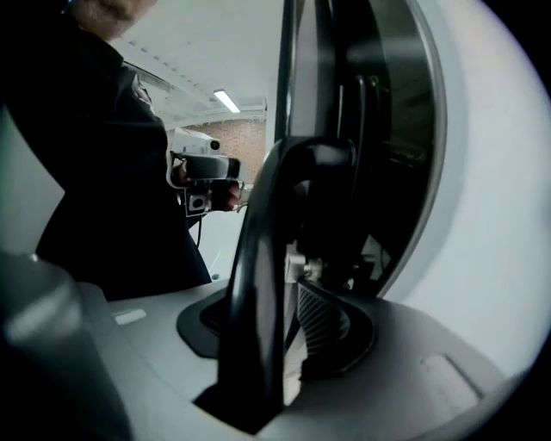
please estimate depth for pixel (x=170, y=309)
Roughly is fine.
Its depth is about 2 inches.
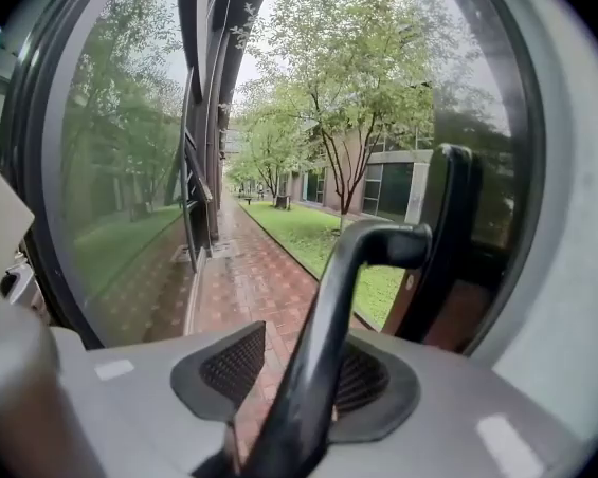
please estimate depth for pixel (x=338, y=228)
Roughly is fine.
Its depth is about 163 inches.
